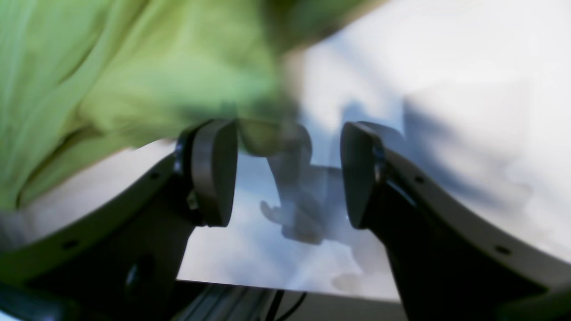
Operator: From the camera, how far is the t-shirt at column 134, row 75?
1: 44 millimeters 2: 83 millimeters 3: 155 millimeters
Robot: 3
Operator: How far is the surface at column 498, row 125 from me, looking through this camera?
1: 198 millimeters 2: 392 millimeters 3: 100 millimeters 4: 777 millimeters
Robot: 3
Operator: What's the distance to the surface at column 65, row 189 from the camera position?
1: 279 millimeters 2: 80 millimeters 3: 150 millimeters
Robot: 1
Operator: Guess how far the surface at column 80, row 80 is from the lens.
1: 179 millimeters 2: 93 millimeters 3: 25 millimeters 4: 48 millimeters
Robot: 1
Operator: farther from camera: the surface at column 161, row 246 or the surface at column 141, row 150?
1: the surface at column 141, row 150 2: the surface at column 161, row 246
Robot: 1
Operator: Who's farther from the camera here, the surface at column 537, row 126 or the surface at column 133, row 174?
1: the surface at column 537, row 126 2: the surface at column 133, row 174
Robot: 2
